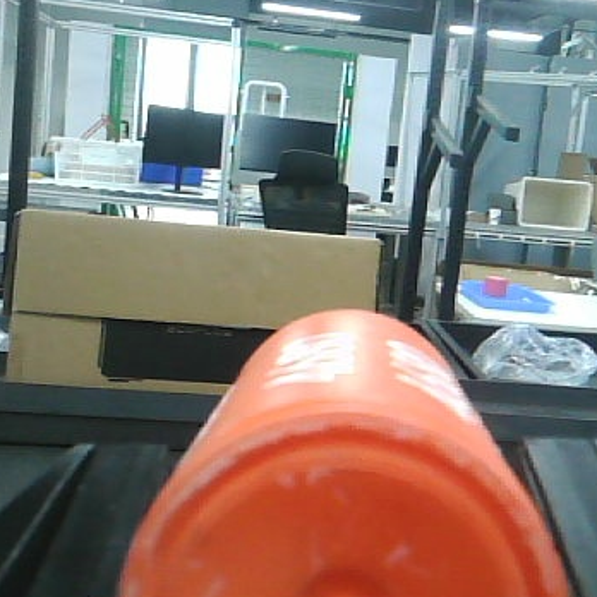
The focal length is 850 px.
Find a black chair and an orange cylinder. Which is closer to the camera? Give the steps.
Black chair: pixel (304, 201), depth ≈ 331.5 cm
Orange cylinder: pixel (350, 585), depth ≈ 8.1 cm
Comparison: 8.1 < 331.5
Closer to the camera: orange cylinder
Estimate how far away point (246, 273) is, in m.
1.054
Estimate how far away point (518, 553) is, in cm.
8.0
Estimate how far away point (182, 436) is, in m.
1.041
